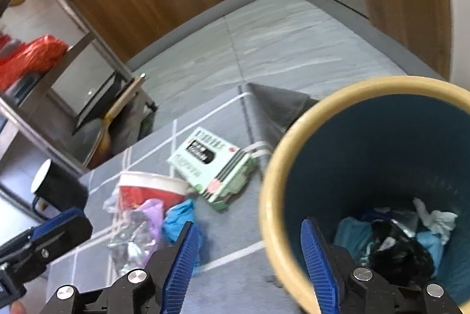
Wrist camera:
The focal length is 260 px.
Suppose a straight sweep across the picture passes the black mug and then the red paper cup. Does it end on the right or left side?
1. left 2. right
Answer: 2. right
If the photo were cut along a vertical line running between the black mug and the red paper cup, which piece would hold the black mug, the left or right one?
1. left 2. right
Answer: 1. left
